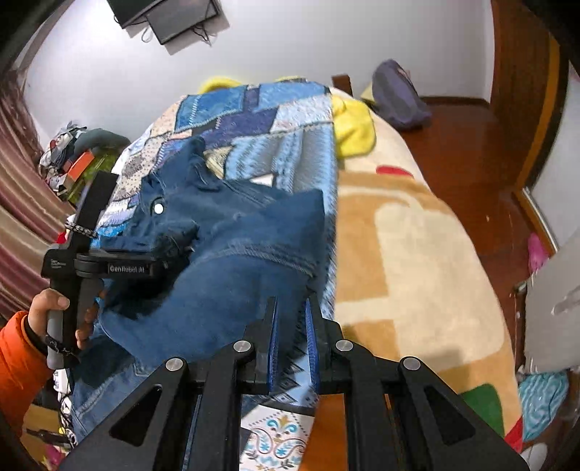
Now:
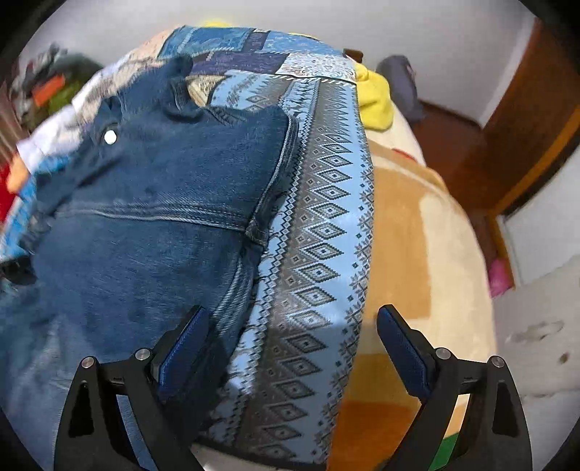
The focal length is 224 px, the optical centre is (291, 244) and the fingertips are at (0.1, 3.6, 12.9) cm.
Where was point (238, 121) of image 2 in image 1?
[247, 190]
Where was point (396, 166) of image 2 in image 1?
[360, 189]
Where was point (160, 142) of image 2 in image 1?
[197, 209]
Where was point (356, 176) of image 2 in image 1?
[325, 208]
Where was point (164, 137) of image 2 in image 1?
[199, 205]
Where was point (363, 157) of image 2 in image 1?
[330, 191]
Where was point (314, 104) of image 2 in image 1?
[297, 156]
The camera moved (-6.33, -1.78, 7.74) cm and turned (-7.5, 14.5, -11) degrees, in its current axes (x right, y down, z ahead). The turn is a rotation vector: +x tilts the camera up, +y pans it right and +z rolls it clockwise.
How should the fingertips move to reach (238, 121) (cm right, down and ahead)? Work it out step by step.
Same point in image 1: (247, 190)
Lens distortion: too large to triangulate
Estimated depth ≈ 17.9 cm
Right of the camera ≈ -4.9 cm
Down from the camera ≈ -11.4 cm
Offset = (right, down, depth) − fingertips = (-4.9, -11.4, 17.9) − (0.1, 3.6, 12.9) = (-5.0, -15.0, 5.0) cm
Between the fingers? no
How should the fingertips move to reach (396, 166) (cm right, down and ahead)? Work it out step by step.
Same point in image 1: (360, 189)
Lens distortion: too large to triangulate
Estimated depth ≈ 17.5 cm
Right of the camera ≈ 9.4 cm
Down from the camera ≈ -7.0 cm
Offset = (right, down, depth) − fingertips = (9.4, -7.0, 17.5) − (0.1, 3.6, 12.9) = (9.3, -10.6, 4.6) cm
Between the fingers? no
